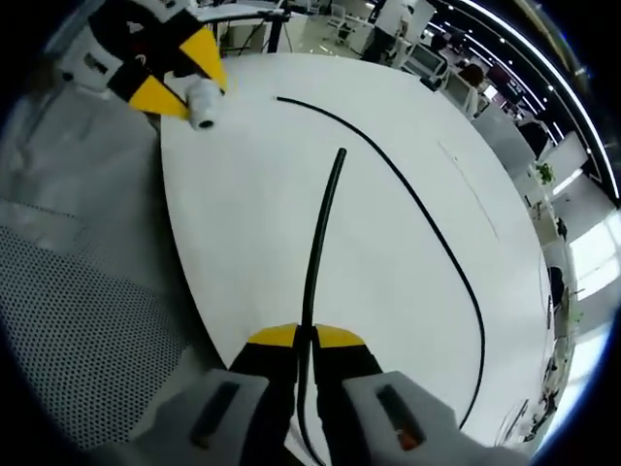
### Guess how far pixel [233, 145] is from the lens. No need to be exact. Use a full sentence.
The scene depth at pixel [233, 145] is 24 cm.

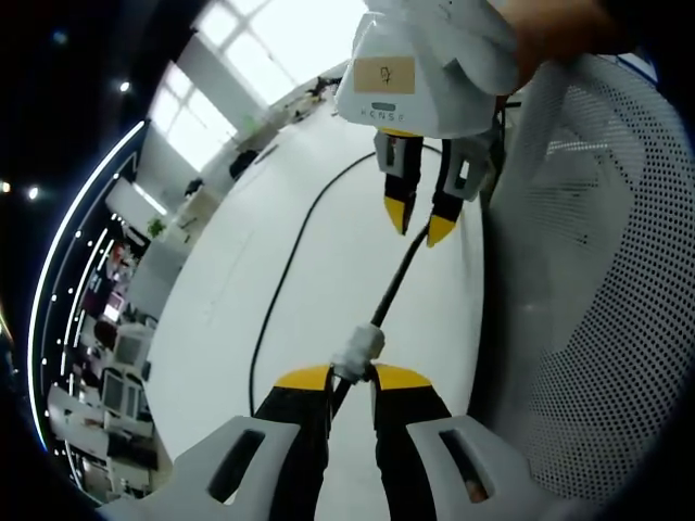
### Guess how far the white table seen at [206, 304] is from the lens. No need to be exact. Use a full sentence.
The scene depth at the white table seen at [206, 304] is 54 cm.

